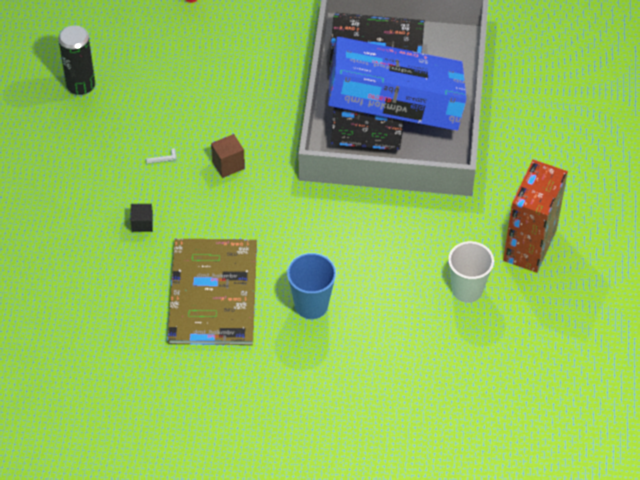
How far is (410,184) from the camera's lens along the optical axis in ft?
10.245

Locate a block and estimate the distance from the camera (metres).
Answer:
(141, 217), 3.057 metres

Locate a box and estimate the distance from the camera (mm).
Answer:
[397,83], 3067 mm

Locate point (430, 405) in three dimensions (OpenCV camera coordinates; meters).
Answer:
(0.175, 0.262, 2.891)

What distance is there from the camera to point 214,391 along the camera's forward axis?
2.903 metres

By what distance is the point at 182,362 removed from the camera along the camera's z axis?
2934 mm

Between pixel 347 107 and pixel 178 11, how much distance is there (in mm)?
469

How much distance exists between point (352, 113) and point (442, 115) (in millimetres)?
155

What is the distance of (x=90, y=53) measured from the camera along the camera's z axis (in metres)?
3.192

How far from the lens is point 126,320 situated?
2.980m

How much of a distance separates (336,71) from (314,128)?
0.179m

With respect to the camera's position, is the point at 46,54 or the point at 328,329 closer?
the point at 328,329

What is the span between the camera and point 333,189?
3.138 metres

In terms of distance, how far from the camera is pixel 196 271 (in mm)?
3022

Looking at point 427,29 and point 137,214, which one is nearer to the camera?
point 137,214

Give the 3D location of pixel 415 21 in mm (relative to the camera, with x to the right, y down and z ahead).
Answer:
(170, -389, 3243)

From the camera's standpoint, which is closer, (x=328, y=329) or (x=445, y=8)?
(x=328, y=329)

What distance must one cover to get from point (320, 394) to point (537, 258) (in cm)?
43.1

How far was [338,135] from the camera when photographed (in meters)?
3.136
